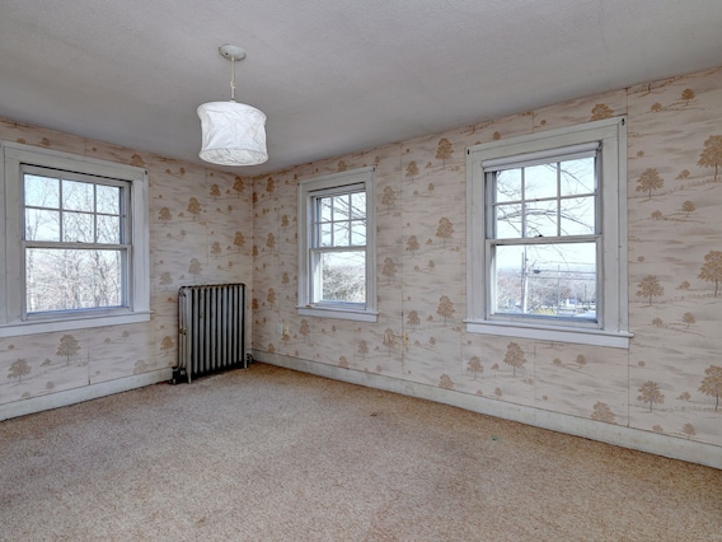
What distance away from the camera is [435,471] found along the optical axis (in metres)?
2.33

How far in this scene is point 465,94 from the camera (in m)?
2.73

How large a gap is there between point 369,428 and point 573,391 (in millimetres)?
1506

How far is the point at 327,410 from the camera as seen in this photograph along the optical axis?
3335 mm

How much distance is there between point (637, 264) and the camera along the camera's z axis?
257cm

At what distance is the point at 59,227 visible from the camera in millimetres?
3589

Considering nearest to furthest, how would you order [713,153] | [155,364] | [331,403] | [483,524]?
[483,524]
[713,153]
[331,403]
[155,364]

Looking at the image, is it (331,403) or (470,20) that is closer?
(470,20)

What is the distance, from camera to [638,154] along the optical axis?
2.56 metres

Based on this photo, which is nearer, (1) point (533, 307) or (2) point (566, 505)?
(2) point (566, 505)

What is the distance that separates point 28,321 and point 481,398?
12.5 feet

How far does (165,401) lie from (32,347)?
1147mm

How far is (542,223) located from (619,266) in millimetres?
620

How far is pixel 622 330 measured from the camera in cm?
261

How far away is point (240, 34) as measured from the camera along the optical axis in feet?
6.70

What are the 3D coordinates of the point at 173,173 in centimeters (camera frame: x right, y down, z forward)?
(-200, -104, 429)

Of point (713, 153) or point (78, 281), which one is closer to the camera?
point (713, 153)

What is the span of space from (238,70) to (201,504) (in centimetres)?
241

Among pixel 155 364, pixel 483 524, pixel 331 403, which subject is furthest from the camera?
pixel 155 364

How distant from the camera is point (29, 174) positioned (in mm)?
3442

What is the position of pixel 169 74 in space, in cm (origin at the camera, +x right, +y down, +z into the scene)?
(-116, -120, 244)

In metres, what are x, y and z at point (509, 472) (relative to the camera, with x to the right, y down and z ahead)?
(0.87, 1.18, 2.31)

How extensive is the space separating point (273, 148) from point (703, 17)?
321cm
